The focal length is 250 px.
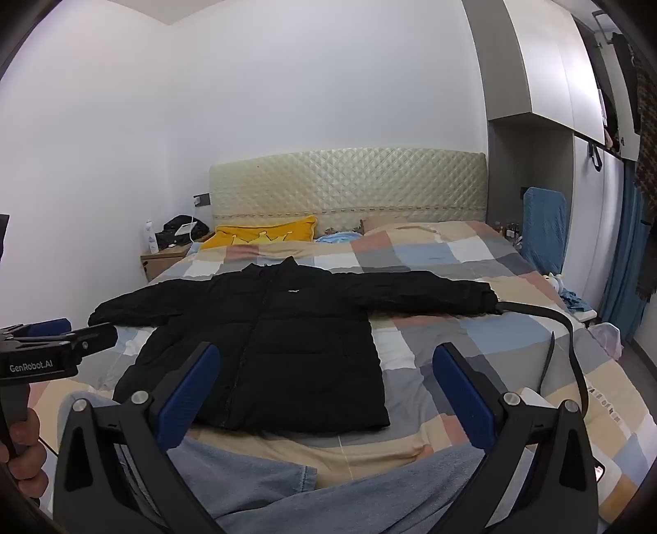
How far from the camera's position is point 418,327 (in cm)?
62.2

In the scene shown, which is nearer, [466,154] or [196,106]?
[466,154]

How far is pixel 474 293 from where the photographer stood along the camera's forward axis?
632mm

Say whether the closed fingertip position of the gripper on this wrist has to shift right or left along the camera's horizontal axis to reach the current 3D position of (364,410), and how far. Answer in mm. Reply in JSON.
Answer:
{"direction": "right", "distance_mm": 63}

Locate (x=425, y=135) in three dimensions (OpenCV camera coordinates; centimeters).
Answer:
(61.4, -83.2, 130.7)

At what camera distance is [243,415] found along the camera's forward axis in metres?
0.341

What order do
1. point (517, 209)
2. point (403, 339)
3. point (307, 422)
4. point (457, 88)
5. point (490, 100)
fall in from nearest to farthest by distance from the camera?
1. point (307, 422)
2. point (403, 339)
3. point (490, 100)
4. point (457, 88)
5. point (517, 209)

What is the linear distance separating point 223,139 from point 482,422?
1851 millimetres

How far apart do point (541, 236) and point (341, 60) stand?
1.534 metres

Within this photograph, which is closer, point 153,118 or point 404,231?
point 404,231

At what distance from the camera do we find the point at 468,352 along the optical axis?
51.0 cm

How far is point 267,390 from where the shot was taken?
387mm

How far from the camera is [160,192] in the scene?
157.7 centimetres

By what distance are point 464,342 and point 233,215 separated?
146.8 centimetres

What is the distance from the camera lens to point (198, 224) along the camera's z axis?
1.652m

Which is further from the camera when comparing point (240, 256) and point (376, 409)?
point (240, 256)

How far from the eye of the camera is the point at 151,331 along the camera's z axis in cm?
64.9

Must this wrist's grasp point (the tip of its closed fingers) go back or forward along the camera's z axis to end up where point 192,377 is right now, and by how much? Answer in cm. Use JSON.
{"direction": "back", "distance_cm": 4.6}

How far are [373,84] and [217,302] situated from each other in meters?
1.483

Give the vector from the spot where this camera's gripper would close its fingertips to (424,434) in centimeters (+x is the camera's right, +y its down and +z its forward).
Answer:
(16.3, 23.4, 20.2)

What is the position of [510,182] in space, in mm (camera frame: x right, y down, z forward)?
(1202, -573, 1245)

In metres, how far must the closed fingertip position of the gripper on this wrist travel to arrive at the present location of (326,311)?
0.523

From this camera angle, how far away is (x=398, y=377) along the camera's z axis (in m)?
0.466

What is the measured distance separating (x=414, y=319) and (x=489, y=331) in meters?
0.219

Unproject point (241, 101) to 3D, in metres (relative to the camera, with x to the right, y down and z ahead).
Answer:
(-0.558, -1.131, 1.344)

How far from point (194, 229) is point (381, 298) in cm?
144.7

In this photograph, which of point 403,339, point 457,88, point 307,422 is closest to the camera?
point 307,422
